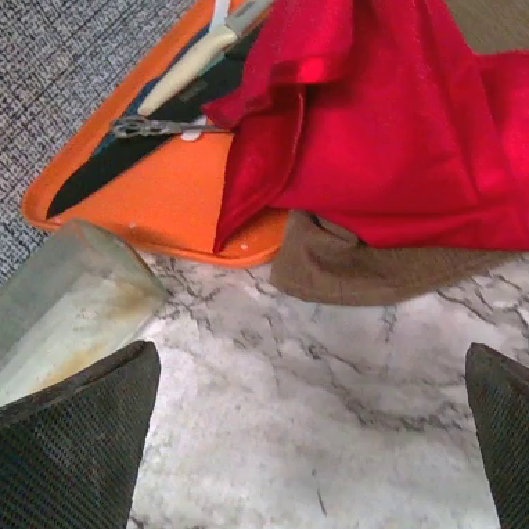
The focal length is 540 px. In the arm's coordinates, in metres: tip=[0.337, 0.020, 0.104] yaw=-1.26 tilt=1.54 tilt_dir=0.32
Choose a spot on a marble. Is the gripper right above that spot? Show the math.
Marble: at (313, 486)
Where the gripper would land: (352, 473)
Error right in the picture ≈ -0.016 m
Error up in the picture ≈ -0.004 m
Picture right, in the arm's axes = (cos(yaw), sin(yaw)) = (cos(-1.26), sin(-1.26)) = (0.306, -0.952)
Picture up, in the arm's axes = (-sin(yaw), cos(yaw)) = (0.952, 0.306)
Move = error right * picture right + error up * picture up = -0.016 * (0.306, -0.952) + (-0.004) * (0.952, 0.306) = (-0.009, 0.014) m
New position = tip + move = (0.337, 0.020) + (-0.009, 0.014) = (0.328, 0.034) m
Distance to move = sqrt((-0.009)^2 + 0.014^2) = 0.017 m
Lined up (within 0.02 m)? 0.017 < 0.02, so yes
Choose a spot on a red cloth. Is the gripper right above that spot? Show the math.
Red cloth: at (393, 133)
Where the gripper would land: (352, 473)
Error right in the picture ≈ 0.036 m
Error up in the picture ≈ 0.115 m
Picture right, in the arm's axes = (cos(yaw), sin(yaw)) = (cos(-1.26), sin(-1.26)) = (0.306, -0.952)
Picture up, in the arm's axes = (-sin(yaw), cos(yaw)) = (0.952, 0.306)
Move = error right * picture right + error up * picture up = 0.036 * (0.306, -0.952) + 0.115 * (0.952, 0.306) = (0.120, 0.001) m
New position = tip + move = (0.337, 0.020) + (0.120, 0.001) = (0.457, 0.021) m
Distance to move = sqrt(0.120^2 + 0.001^2) = 0.120 m
Lined up (within 0.02 m)? 0.120 >= 0.02, so no
